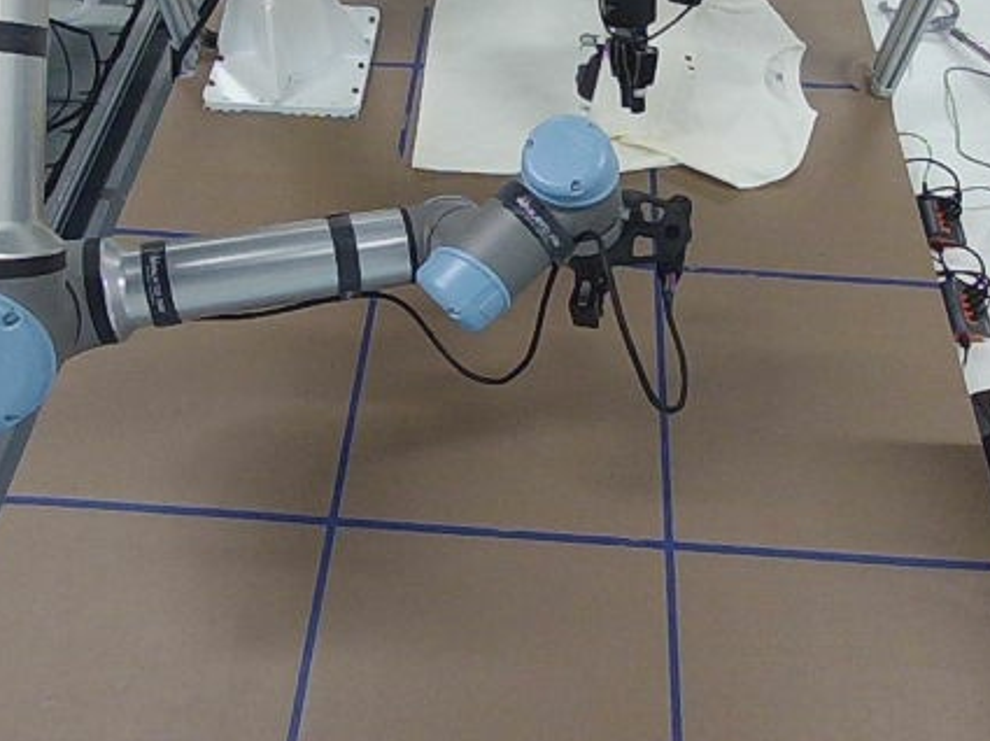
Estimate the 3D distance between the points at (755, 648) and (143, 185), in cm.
106.3
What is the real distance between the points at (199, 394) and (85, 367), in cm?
16.4
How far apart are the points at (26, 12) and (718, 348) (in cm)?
89.2
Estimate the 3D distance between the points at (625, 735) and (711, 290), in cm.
58.7
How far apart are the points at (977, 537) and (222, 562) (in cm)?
88.5
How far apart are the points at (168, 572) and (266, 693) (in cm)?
18.3
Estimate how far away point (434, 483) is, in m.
1.055
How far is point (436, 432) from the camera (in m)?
1.089
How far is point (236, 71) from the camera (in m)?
1.453
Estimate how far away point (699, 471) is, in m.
1.058
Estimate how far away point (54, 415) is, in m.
1.101
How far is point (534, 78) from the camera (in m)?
1.465
